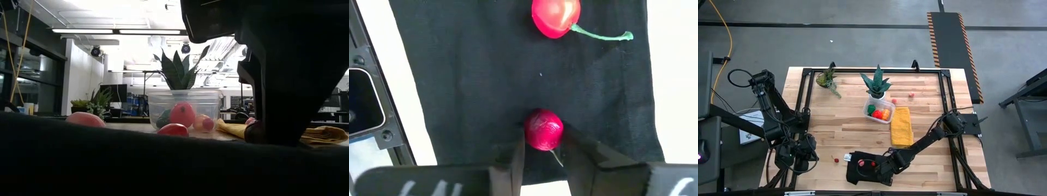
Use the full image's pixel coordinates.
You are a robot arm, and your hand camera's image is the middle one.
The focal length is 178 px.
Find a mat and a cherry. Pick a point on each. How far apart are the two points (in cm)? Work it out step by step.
Mat: pixel (485, 82), depth: about 10.9 cm
Cherry: pixel (555, 15), depth: about 8.8 cm
Gap in the image plane: about 5.1 cm
Depth gap = 10.9 - 8.8 = 2.1 cm
Total distance = sqrt(gap in the image plane^2 + depth gap^2) = sqrt(5.1^2 + 2.1^2) = 5.5 cm
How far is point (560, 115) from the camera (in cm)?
10.4
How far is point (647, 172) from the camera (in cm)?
3.7
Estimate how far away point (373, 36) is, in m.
0.127
